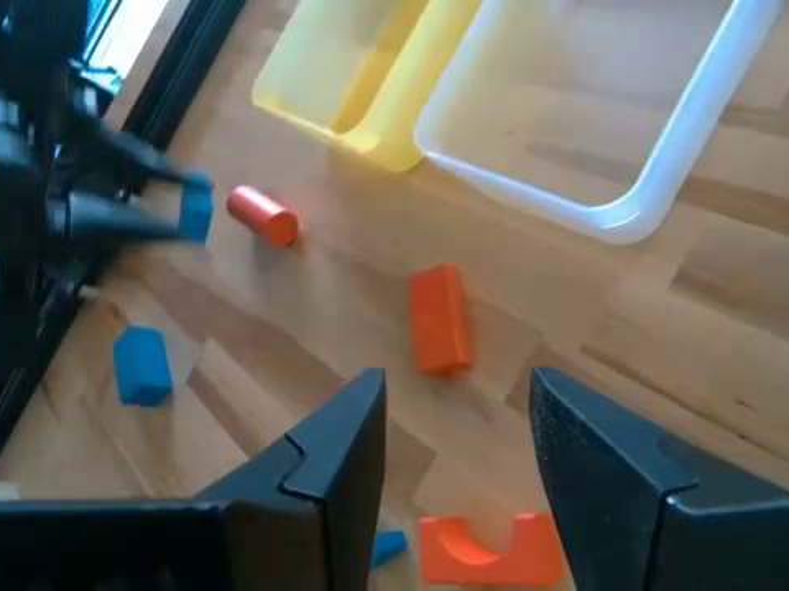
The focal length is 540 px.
The red cylinder is located 33.1 cm from the end effector's fingertips.
Weighing the blue block against the red bar, the one closer to the hand is the red bar.
